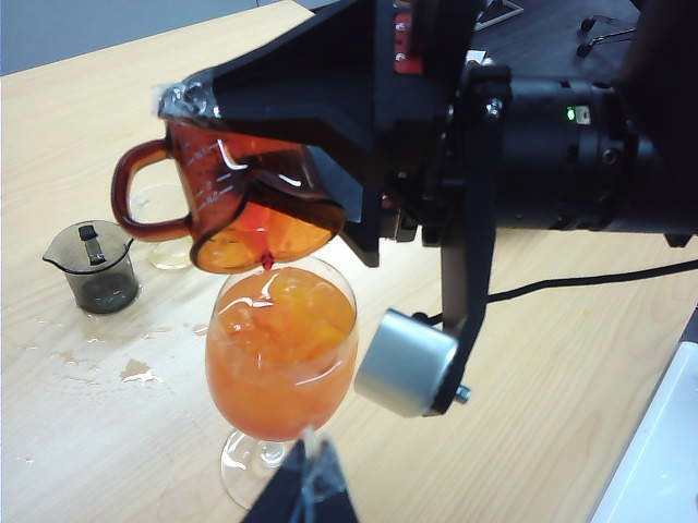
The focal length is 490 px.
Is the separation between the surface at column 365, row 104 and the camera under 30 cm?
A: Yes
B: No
A
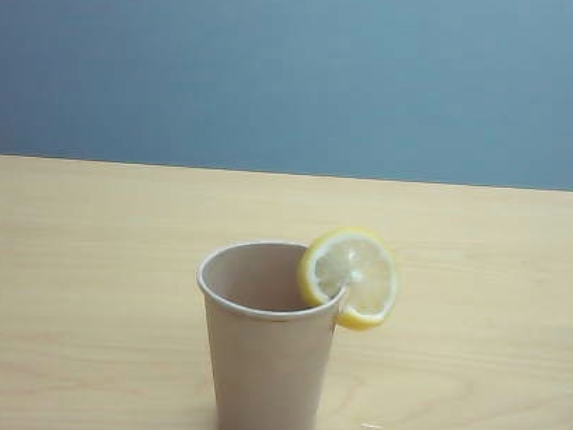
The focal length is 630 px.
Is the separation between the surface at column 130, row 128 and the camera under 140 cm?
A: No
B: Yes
B
